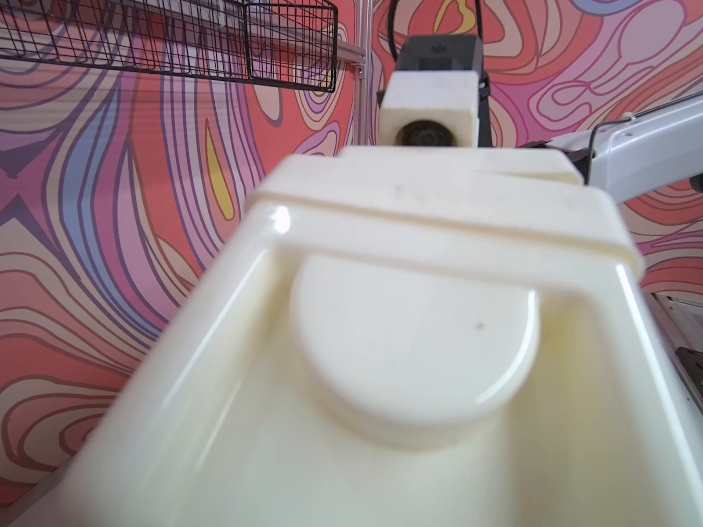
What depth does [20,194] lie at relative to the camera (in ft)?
0.993

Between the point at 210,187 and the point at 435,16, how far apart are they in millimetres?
610

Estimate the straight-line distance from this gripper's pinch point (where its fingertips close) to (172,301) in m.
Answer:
0.455

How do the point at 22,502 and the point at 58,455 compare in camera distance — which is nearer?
the point at 22,502

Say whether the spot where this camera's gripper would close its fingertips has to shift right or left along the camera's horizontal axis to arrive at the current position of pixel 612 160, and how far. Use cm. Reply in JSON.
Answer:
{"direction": "right", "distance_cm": 22.0}

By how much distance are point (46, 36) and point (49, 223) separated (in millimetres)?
165

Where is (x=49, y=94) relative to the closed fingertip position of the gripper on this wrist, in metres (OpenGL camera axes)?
(-0.299, 0.203, -0.208)

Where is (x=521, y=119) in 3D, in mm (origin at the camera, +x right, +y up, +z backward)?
(382, 302, -632)

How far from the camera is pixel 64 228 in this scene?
335 mm

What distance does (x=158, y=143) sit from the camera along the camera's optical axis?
15.72 inches

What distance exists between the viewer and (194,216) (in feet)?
1.530

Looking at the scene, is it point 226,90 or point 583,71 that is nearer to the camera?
point 226,90

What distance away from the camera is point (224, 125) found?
477mm

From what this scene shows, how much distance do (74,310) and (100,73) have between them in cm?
24.9

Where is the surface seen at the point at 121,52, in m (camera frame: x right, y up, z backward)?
(-0.251, 0.217, -0.336)

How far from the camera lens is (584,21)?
0.525m

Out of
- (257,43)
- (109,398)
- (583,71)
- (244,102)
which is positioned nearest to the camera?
(109,398)

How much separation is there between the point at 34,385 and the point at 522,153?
0.488 metres

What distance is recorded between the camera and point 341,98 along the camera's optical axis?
0.738 meters

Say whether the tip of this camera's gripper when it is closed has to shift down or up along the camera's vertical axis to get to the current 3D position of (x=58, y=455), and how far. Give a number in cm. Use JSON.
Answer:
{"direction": "down", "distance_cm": 15.9}

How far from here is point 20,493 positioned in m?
0.343

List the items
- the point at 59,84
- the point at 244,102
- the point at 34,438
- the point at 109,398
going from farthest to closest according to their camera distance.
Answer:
the point at 244,102 > the point at 109,398 > the point at 34,438 > the point at 59,84

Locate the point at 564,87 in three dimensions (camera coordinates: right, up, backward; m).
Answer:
(0.441, 0.341, -0.575)

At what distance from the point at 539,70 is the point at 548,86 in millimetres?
36

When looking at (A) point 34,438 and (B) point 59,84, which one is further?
(A) point 34,438

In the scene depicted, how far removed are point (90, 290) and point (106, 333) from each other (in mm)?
57

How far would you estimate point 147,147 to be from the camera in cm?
38.9
